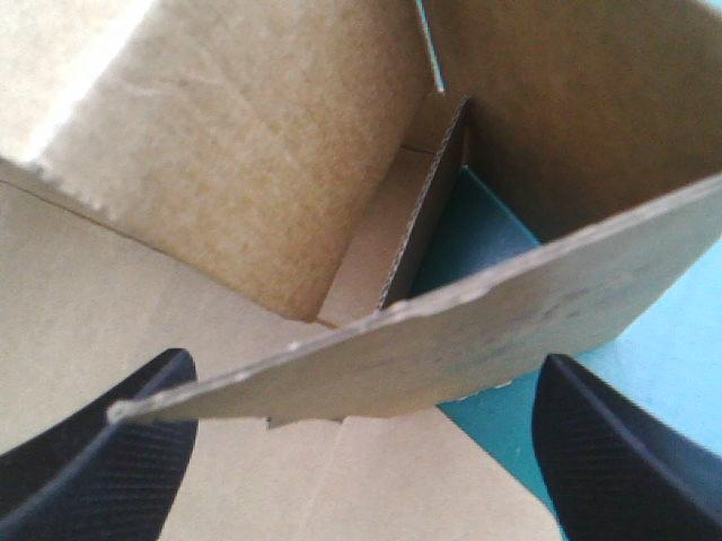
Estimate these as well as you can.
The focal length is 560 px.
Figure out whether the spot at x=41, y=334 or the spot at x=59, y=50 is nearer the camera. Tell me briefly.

That's the spot at x=59, y=50.

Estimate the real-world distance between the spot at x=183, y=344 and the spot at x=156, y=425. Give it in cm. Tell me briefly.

Around 18.8cm.

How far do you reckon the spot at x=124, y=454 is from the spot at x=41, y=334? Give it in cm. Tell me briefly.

Close to 25.1cm.

